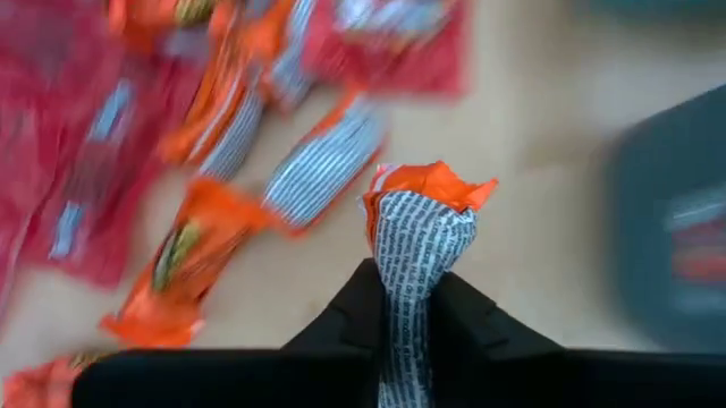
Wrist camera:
The distance from the small orange wrapped candy at (419, 215) to the surface at (565, 36) is 16.7 centimetres.
Ranking the surface at (529, 85) and the small orange wrapped candy at (419, 215) by depth, the farther comes out as the surface at (529, 85).
The surface at (529, 85) lies at a distance from the surface at (241, 295) of about 17.8 centimetres.
